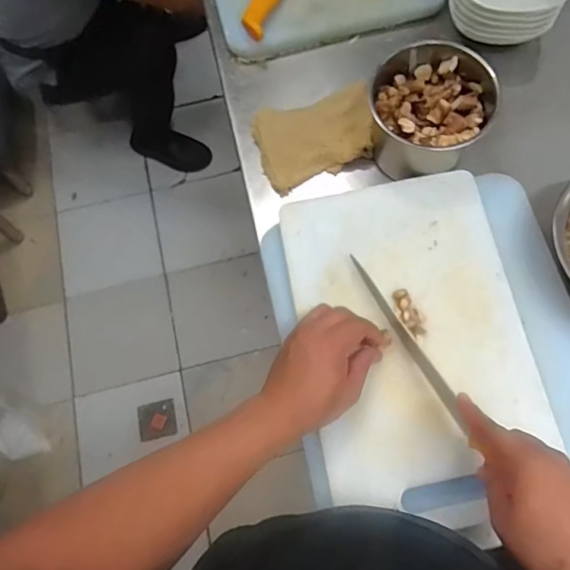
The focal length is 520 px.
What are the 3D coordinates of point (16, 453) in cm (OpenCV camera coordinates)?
(-69.4, 43.9, 142.9)

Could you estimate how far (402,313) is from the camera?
1.922 feet

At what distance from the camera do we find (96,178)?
187.2 centimetres

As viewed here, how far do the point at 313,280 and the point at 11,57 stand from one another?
1256 millimetres

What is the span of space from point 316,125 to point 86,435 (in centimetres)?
116.0

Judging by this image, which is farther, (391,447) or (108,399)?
(108,399)

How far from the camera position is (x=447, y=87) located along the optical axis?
64.4 cm

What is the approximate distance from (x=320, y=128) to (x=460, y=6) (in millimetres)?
261

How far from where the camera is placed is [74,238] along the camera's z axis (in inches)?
66.56

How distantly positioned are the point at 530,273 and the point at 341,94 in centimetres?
35.4

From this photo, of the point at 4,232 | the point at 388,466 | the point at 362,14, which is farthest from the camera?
the point at 4,232

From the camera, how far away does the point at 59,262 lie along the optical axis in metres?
1.676

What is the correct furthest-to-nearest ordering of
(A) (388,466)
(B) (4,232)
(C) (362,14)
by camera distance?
(B) (4,232) > (C) (362,14) > (A) (388,466)

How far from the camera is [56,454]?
1.463m

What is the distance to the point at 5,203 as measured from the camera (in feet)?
5.541

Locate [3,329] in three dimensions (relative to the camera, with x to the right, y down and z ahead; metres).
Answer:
(-0.806, 0.131, 1.592)

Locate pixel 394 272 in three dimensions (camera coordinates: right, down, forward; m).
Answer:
(0.131, -0.014, 0.613)

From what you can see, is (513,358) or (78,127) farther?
(78,127)

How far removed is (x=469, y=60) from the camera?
637mm

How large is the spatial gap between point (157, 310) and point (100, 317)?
0.167 metres

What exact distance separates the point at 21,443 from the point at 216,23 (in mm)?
1184

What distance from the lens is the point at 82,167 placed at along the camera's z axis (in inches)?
72.15

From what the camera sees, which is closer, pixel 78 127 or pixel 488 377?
pixel 488 377
